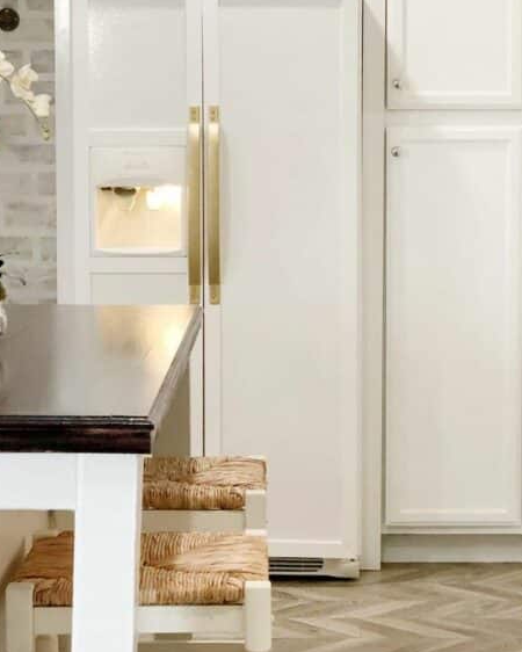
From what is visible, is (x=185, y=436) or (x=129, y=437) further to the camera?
(x=185, y=436)

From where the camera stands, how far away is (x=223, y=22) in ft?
14.6

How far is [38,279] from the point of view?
5.34 meters

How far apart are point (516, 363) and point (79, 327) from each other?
1979 mm

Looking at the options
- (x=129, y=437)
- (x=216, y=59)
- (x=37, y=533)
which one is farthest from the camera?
(x=216, y=59)

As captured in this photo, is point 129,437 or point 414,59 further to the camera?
point 414,59

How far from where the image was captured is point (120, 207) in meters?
4.57

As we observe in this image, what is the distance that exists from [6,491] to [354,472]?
2542 mm

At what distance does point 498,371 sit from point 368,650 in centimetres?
113

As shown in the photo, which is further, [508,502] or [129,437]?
[508,502]

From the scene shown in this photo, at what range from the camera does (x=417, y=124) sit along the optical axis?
4.63m

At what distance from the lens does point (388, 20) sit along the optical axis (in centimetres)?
458

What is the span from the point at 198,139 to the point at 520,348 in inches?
47.9

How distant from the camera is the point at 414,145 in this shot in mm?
4636

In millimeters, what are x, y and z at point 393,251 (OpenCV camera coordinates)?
(420, -237, 4660)

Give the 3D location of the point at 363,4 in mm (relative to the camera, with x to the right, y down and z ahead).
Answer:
(319, -1001, 4566)

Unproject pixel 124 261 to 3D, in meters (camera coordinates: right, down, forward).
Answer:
(-0.42, -0.20, 4.53)

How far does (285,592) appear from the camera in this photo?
4525 millimetres

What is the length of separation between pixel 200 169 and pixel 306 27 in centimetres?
54

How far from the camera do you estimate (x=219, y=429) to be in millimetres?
4587

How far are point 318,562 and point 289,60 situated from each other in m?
1.56

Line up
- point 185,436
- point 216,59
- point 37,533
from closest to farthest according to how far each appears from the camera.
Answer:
point 37,533
point 185,436
point 216,59

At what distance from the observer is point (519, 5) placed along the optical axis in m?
4.56
